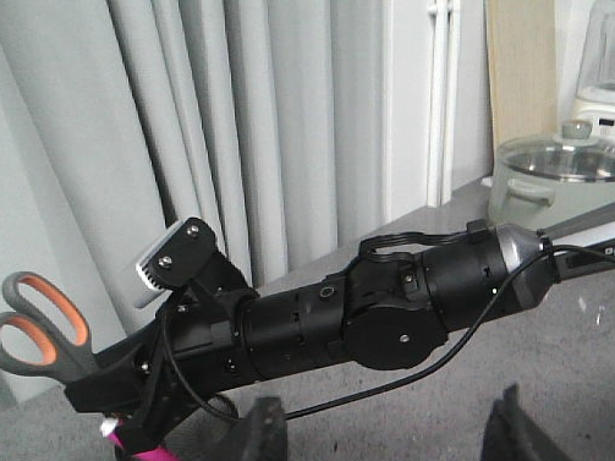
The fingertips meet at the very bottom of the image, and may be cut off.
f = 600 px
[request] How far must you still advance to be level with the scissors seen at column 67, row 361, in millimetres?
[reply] Something like 262 millimetres.
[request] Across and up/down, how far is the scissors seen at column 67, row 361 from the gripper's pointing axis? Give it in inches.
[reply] Move 8 inches to the left and 5 inches down.
